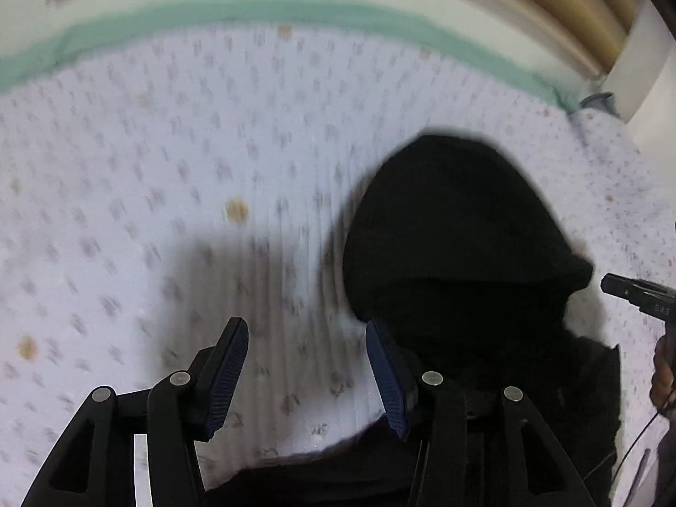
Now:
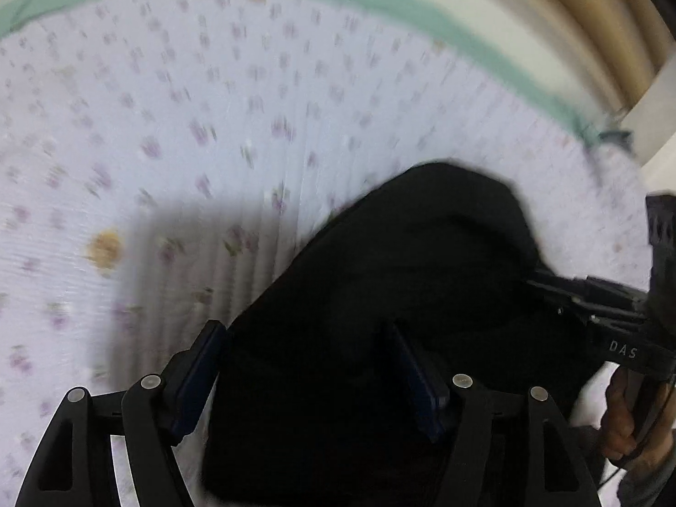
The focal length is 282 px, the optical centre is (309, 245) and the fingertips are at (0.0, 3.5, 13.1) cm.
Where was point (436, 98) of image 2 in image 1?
[428, 95]
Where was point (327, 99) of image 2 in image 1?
[353, 110]
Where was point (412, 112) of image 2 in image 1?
[412, 109]
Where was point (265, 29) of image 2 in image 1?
[298, 61]
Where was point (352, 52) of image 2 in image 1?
[362, 70]
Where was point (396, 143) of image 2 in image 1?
[403, 134]
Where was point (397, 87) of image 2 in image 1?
[399, 91]
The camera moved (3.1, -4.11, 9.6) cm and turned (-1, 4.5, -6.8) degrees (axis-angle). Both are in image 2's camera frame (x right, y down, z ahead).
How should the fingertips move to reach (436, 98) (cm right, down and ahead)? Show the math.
Same point in image 1: (428, 95)
Lens distortion: too large to triangulate
Estimated depth ≈ 23.8 cm
Right of the camera ≈ 12.9 cm
Down from the camera ≈ -15.0 cm
Offset = (right, down, depth) - fingertips = (12.9, -15.0, 23.8) - (0.0, 3.5, 13.1) = (12.9, -18.5, 10.7) cm
Would closing now pinch that exact spot? no
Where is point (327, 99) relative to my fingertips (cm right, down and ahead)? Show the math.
Same point in image 1: (353, 110)
Lens distortion: too large to triangulate
Estimated depth ≈ 19.0 cm
Right of the camera ≈ 1.3 cm
Down from the camera ≈ -10.9 cm
Offset = (right, down, depth) - fingertips = (1.3, -10.9, 19.0) - (0.0, 3.5, 13.1) = (1.3, -14.4, 5.9) cm
Would closing now pinch that exact spot? no
